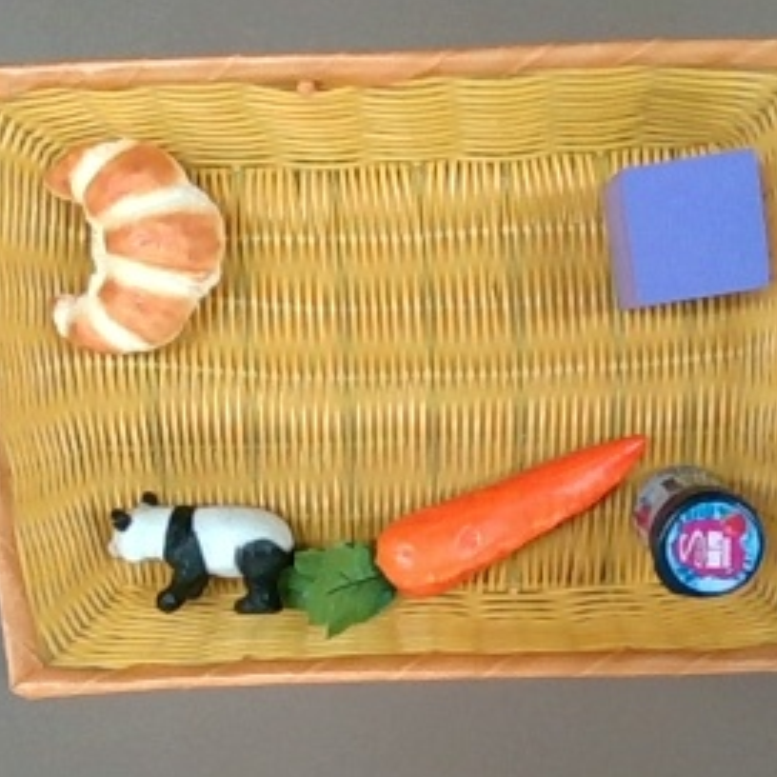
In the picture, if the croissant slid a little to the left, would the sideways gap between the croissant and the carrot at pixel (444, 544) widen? yes
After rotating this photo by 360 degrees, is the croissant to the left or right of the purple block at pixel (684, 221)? left
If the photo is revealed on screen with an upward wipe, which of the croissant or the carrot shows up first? the carrot
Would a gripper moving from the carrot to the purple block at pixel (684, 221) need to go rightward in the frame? yes
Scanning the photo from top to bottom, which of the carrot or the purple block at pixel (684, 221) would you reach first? the purple block
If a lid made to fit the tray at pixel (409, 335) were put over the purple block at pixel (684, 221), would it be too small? no
